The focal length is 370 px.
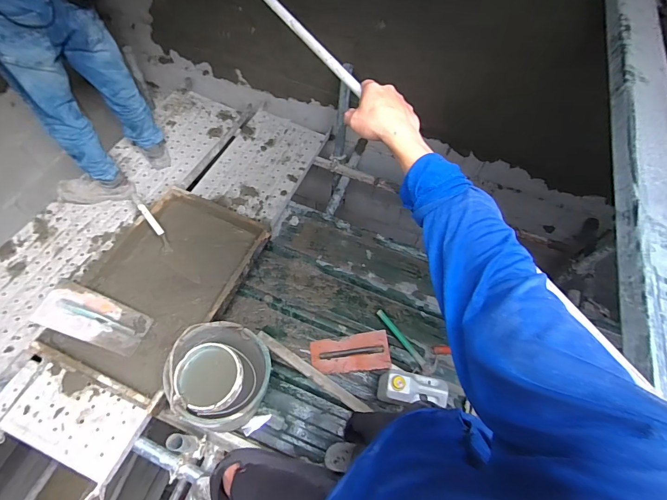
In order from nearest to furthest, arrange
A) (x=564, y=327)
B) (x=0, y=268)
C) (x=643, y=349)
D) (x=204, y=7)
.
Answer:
(x=564, y=327), (x=643, y=349), (x=0, y=268), (x=204, y=7)

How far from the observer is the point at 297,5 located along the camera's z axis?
1.486 meters

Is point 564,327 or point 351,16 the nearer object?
point 564,327

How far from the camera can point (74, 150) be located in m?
1.388

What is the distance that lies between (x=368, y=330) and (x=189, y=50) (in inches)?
73.57

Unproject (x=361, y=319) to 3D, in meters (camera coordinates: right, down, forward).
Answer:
(0.123, 0.306, 1.603)

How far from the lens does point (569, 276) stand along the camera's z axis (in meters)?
1.945

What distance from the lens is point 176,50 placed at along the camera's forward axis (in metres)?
2.138

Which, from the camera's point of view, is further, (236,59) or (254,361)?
(236,59)

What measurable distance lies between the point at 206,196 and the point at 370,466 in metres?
1.446

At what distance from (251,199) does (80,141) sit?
0.683 metres

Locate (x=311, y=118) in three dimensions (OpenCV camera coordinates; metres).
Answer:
(-0.133, -0.777, 2.158)

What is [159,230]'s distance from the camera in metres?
1.482

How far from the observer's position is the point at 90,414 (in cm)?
123.0

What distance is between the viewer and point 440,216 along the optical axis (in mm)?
422

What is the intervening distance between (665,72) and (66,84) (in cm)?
173.1

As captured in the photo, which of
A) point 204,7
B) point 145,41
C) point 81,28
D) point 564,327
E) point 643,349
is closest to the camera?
point 564,327

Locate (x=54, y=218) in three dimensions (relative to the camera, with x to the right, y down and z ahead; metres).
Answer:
(-1.191, -0.133, 1.558)

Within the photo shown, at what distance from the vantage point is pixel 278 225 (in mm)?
1807

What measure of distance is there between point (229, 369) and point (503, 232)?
104.0 centimetres

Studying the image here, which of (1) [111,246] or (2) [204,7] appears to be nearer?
(1) [111,246]

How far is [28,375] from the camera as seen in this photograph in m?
1.272

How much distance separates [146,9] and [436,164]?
2.251 metres
